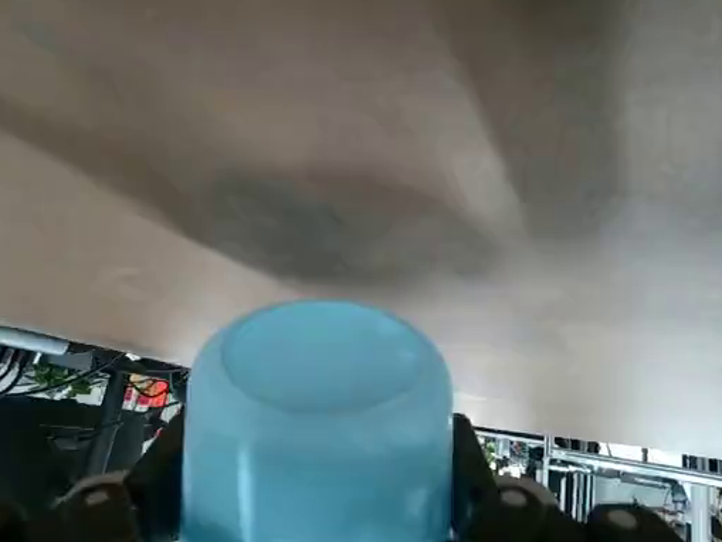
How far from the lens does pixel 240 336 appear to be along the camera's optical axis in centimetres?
11.8

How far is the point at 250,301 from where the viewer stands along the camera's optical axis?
0.789 feet

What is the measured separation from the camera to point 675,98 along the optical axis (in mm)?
77

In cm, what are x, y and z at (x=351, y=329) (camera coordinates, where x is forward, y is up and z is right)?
(12.4, -1.3, -0.2)

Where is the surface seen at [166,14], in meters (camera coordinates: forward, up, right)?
(0.076, 0.036, -0.028)

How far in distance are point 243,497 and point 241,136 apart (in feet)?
0.22

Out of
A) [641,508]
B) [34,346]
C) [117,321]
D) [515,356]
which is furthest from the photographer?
[34,346]

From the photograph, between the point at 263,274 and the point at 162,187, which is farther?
the point at 263,274

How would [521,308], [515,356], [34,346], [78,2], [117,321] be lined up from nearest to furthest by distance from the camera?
[78,2] < [521,308] < [515,356] < [117,321] < [34,346]

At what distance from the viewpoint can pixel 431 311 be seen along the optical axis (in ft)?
0.67

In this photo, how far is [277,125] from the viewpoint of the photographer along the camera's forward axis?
99 mm

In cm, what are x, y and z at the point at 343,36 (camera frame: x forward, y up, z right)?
(7.5, 3.2, -0.2)

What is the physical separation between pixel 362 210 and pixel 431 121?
42 millimetres

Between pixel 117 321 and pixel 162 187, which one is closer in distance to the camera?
pixel 162 187

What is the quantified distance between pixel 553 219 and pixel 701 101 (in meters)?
0.04

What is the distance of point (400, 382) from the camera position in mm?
113

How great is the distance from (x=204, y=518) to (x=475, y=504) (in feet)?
0.18

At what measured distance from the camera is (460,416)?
0.469ft

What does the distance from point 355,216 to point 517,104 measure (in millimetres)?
57

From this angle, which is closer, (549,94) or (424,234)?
(549,94)

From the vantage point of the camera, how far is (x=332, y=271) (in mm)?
180

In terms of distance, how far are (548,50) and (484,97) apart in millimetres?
13

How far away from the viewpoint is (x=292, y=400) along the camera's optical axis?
105 mm
